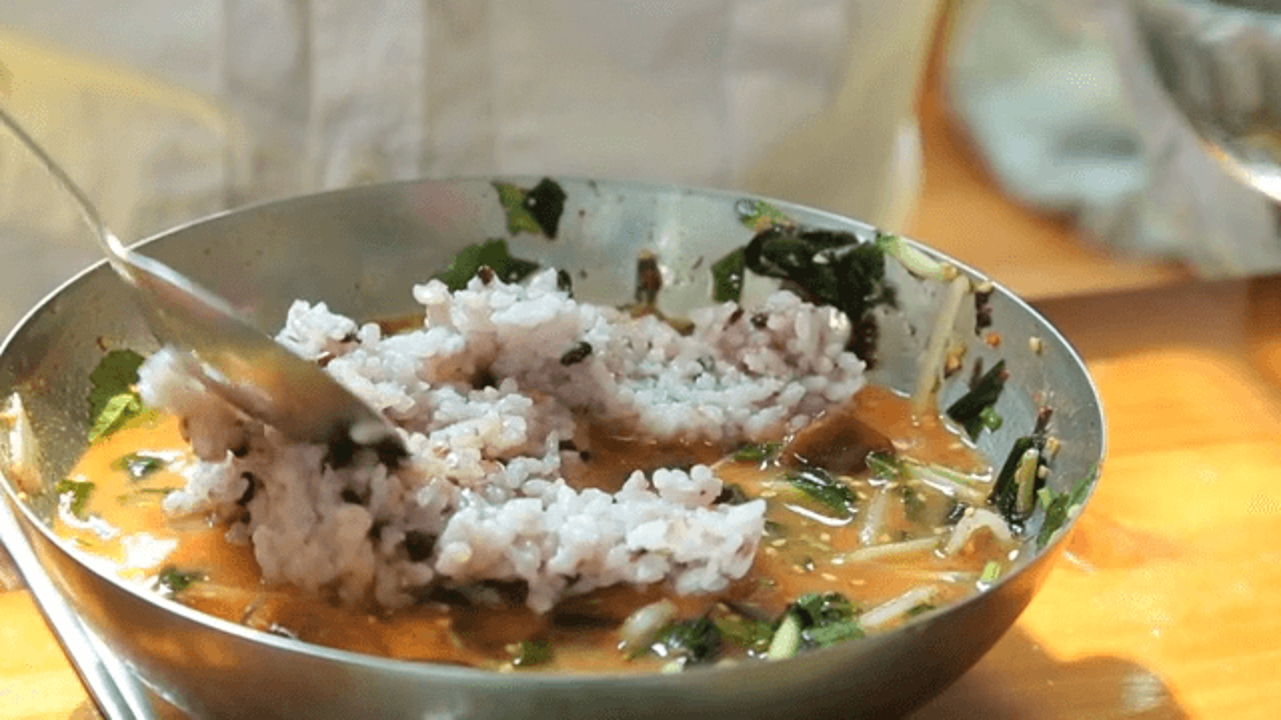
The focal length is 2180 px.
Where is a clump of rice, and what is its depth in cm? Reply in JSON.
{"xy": [513, 441], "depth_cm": 38.8}
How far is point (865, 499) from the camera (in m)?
0.41
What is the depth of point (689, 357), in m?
0.44
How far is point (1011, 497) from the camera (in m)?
0.41
